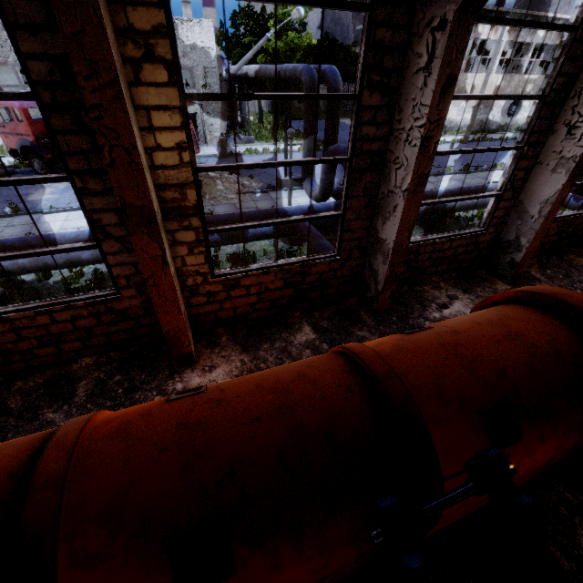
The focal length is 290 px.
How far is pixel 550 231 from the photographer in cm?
901

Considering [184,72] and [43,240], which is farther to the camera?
[184,72]

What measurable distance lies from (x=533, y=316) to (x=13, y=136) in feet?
74.8

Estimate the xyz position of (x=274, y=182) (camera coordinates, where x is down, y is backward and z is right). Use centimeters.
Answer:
(-629, -1684, -97)

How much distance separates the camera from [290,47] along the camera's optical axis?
22859 millimetres

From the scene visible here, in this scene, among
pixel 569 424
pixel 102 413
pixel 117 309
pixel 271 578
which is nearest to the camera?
pixel 271 578

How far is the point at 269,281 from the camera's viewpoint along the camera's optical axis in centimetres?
635

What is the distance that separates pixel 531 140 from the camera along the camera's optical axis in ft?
21.7

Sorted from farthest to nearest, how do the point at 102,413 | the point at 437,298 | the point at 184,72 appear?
the point at 184,72 > the point at 437,298 > the point at 102,413

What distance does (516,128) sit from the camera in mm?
34562

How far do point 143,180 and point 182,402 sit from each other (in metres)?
2.76

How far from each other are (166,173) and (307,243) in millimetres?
4968

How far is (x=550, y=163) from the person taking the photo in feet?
22.4

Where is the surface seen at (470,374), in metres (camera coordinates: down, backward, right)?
(0.91, -3.17, 1.94)

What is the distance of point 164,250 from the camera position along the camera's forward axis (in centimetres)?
433

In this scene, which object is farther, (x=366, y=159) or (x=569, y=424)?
(x=366, y=159)

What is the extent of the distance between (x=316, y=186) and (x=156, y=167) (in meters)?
8.94

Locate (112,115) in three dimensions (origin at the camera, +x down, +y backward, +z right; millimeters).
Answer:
(-1965, -3250, -1996)

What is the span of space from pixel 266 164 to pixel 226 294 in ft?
8.89

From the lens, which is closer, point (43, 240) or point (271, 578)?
point (271, 578)

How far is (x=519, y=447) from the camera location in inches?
120

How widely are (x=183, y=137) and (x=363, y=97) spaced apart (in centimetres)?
299

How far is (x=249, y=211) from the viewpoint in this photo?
9.95 m
